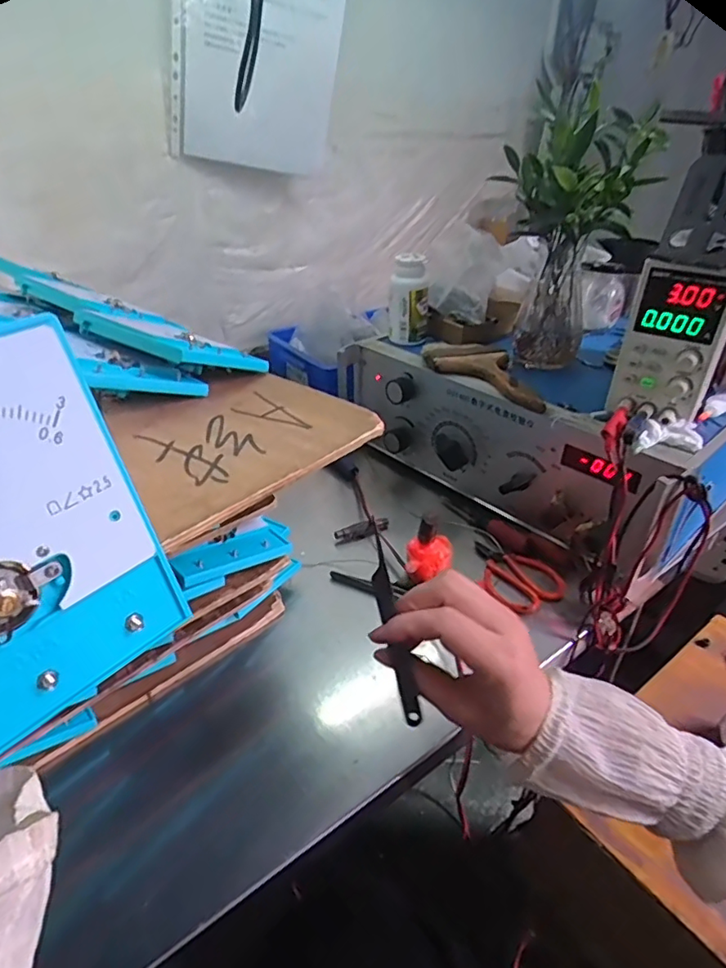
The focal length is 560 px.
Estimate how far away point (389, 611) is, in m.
0.341
